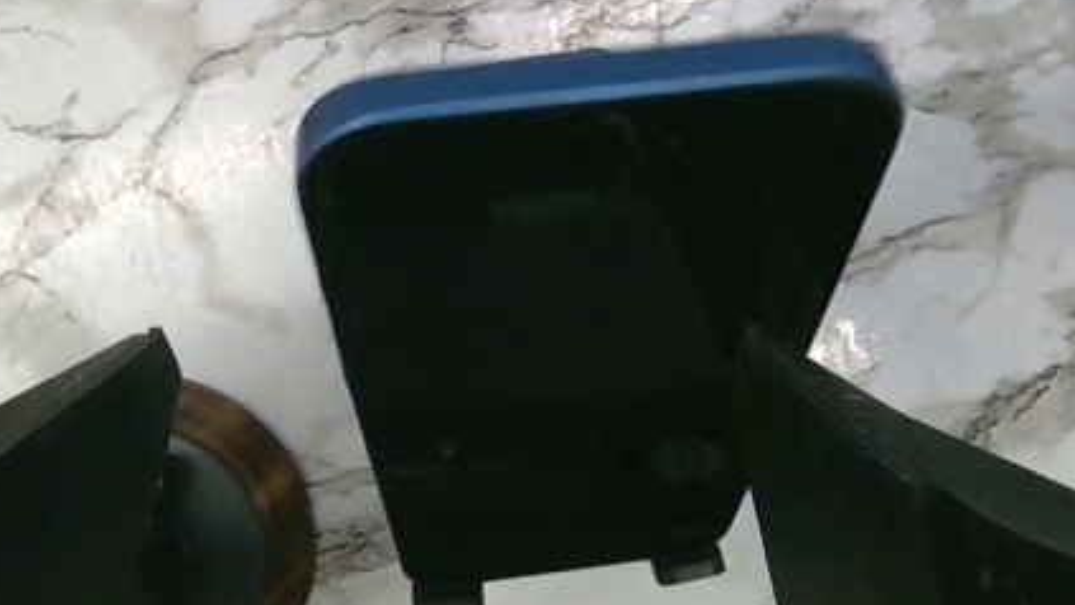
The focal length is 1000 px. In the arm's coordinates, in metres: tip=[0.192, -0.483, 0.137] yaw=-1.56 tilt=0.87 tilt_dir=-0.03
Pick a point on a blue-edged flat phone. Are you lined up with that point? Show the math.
Blue-edged flat phone: at (590, 85)
Spot straight below the gripper: (452, 363)
Error right in the image: about 0.014 m
Error up in the image: about 0.034 m
Image right, in the arm's axes = (cos(yaw), sin(yaw)) = (cos(-1.56), sin(-1.56)) = (0.011, -1.000)
Image up, in the arm's axes = (-sin(yaw), cos(yaw)) = (1.000, 0.011)
Move = error right * image right + error up * image up = 0.014 * (0.011, -1.000) + 0.034 * (1.000, 0.011) = (0.034, -0.014) m
Goal = tip + move = (0.192, -0.483) + (0.034, -0.014) = (0.226, -0.497) m
Distance to move = sqrt(0.034^2 + (-0.014)^2) = 0.037 m
Lined up (within 0.02 m)? 0.037 >= 0.02, so no
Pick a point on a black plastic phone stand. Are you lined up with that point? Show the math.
Black plastic phone stand: at (689, 570)
Spot straight below the gripper: (452, 363)
Error right in the image: about 0.052 m
Error up in the image: about -0.055 m
Image right, in the arm's axes = (cos(yaw), sin(yaw)) = (cos(-1.56), sin(-1.56)) = (0.011, -1.000)
Image up, in the arm's axes = (-sin(yaw), cos(yaw)) = (1.000, 0.011)
Move = error right * image right + error up * image up = 0.052 * (0.011, -1.000) + (-0.055) * (1.000, 0.011) = (-0.054, -0.053) m
Goal = tip + move = (0.192, -0.483) + (-0.054, -0.053) = (0.138, -0.536) m
Distance to move = sqrt((-0.054)^2 + (-0.053)^2) = 0.076 m
Lined up (within 0.02 m)? 0.076 >= 0.02, so no
